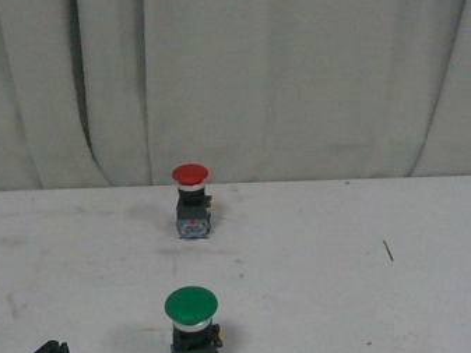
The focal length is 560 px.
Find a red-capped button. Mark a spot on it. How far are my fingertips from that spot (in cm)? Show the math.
Where the fingertips would meet: at (271, 343), depth ≈ 10.0 cm
Red-capped button: at (190, 173), depth ≈ 59.2 cm
Ahead = object depth - fingertip depth = 59.2 - 10.0 = 49.2 cm
Right of the fingertips ≈ -4.7 cm
Down from the fingertips ≈ -7.0 cm
Distance = √(ahead² + right² + down²) = √(49.2² + (-4.7)² + (-7.0)²) = 49.9 cm
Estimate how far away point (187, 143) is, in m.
0.69
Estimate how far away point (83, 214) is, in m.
0.67
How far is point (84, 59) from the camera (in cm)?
61.2
